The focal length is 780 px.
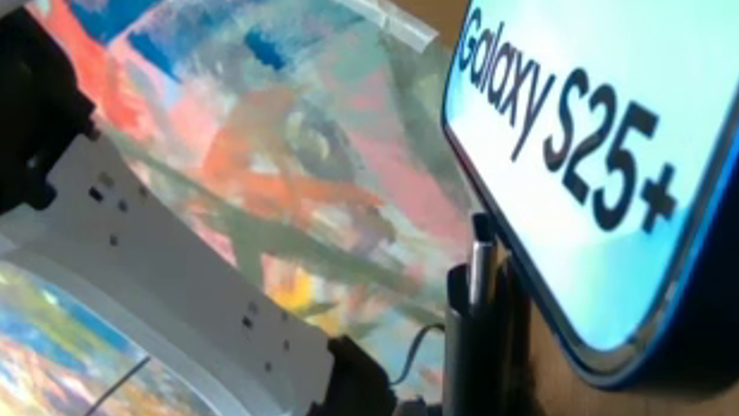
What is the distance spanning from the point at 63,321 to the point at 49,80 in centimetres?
120.4

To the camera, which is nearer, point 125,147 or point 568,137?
point 568,137

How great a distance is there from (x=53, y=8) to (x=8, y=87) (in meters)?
0.764

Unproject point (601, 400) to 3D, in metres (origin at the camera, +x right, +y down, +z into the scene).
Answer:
(0.144, 0.119, 0.472)

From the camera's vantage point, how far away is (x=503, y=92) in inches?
3.30

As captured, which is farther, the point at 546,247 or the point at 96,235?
the point at 96,235

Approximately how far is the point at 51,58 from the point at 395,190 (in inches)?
30.91

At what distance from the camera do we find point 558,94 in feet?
0.220

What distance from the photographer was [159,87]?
108.8 cm

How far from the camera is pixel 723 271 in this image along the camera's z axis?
0.138 ft

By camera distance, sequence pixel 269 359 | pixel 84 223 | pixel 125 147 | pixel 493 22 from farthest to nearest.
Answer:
1. pixel 125 147
2. pixel 269 359
3. pixel 84 223
4. pixel 493 22

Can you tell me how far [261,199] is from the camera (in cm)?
119.6

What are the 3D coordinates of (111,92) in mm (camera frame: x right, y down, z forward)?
(-354, -163, 1112)

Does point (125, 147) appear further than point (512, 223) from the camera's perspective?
Yes

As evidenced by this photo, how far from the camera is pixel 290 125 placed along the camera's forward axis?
1.088 meters

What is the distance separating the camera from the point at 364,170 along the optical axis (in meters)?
1.118

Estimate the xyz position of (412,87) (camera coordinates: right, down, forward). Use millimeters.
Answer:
(59, -158, 1008)

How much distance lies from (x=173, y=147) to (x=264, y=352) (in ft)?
2.558

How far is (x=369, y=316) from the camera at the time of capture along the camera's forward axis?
133.2 cm

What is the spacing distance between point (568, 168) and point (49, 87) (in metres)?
0.346

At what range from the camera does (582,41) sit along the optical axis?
64 millimetres

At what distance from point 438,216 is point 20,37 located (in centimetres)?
84.1

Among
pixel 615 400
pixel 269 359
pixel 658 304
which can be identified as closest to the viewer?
pixel 658 304
